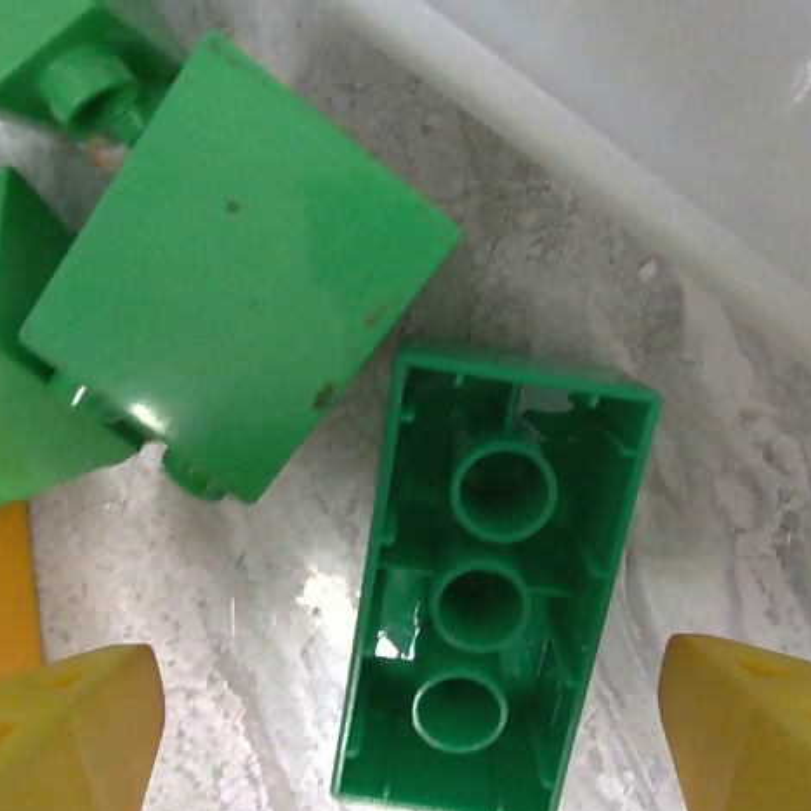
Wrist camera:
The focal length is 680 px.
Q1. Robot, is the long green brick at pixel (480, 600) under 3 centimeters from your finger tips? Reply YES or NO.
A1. YES

